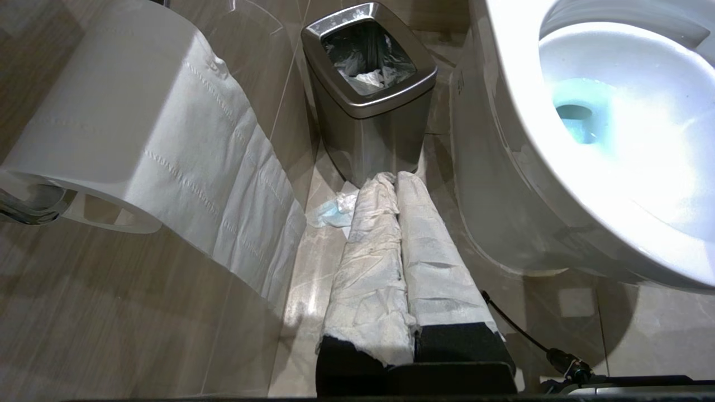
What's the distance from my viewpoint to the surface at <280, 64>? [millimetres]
575 mm.
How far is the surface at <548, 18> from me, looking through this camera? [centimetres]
46.9 cm.
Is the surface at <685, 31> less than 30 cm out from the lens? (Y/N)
N.
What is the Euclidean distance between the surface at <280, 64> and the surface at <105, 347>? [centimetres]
45.6 cm.
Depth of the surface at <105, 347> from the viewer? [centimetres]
26.9 cm.
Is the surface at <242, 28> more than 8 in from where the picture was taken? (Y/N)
Y.
